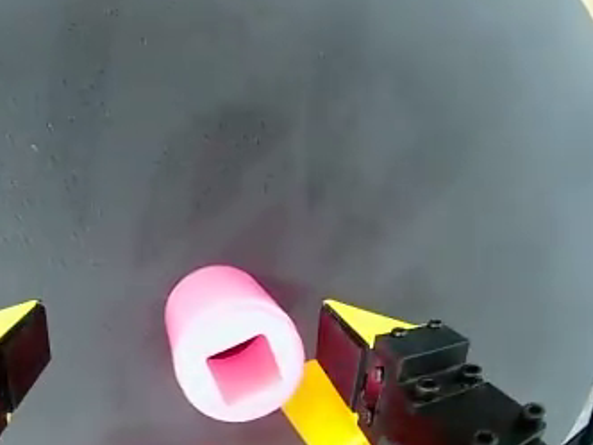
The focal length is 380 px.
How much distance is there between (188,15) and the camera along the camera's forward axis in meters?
0.130

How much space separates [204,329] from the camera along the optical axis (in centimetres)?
8.7

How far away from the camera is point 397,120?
16.1 centimetres

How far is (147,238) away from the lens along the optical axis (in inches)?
5.05

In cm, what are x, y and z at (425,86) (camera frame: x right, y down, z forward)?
(6.5, -6.1, 16.6)

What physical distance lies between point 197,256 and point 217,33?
88mm

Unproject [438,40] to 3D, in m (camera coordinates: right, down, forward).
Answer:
(0.079, -0.088, 0.170)

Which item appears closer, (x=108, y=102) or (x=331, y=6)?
(x=108, y=102)

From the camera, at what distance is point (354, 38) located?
0.504 ft

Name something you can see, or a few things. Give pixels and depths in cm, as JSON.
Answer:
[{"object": "upright pink cylinder", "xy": [227, 358], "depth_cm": 9.9}, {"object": "orange cylinder", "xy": [322, 422], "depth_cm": 12.0}]

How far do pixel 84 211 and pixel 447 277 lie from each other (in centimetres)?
16.1

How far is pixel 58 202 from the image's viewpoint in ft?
0.383

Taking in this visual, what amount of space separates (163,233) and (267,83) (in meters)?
0.070

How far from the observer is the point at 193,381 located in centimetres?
8.6

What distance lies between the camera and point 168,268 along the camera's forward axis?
131 mm

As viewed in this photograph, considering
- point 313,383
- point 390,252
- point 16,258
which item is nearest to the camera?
point 16,258

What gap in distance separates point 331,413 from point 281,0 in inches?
6.39

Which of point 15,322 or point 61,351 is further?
point 61,351
